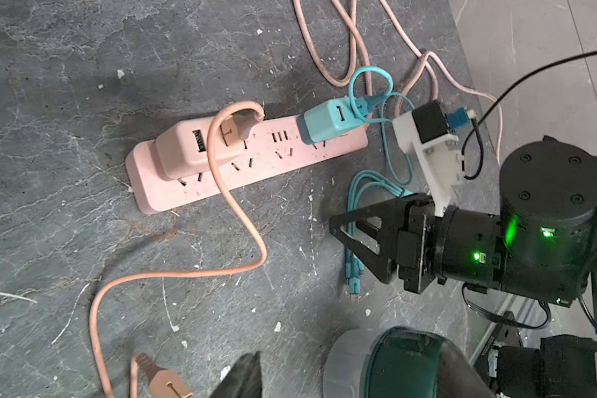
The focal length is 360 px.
With pixel rows counted downward from the top edge, which has the smaller row number, the pink power strip at pixel column 276, row 152 or the plug at pixel column 169, row 390?
the pink power strip

Where would you grab the plug at pixel column 169, row 390, its right or left side, to pull it out toward the nearest side edge of the image?
left

If an object at the centre and the plug at pixel column 169, row 390 were listed from left to right, would the plug at pixel column 169, row 390 be listed before or after the centre object?
before

